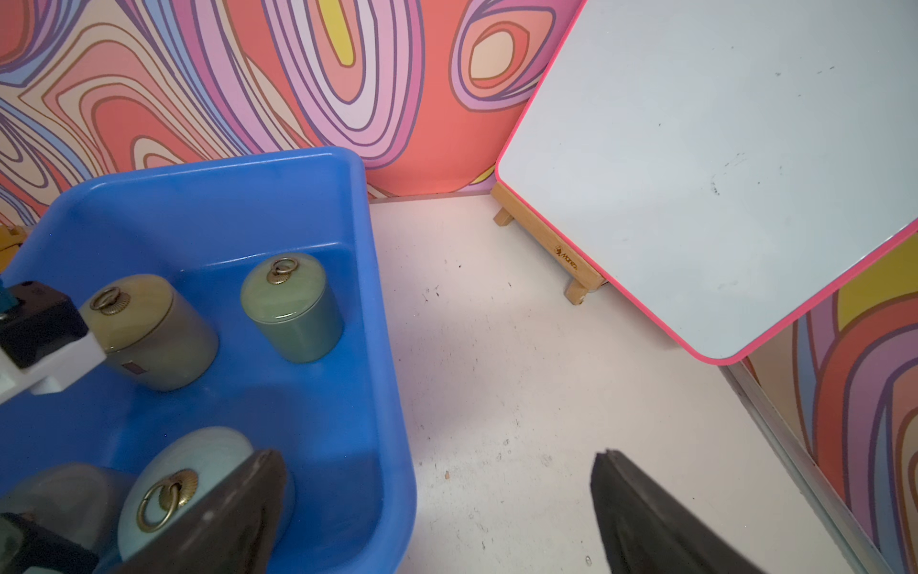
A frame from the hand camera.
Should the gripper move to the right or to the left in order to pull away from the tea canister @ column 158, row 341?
right
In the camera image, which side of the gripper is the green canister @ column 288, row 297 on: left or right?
left
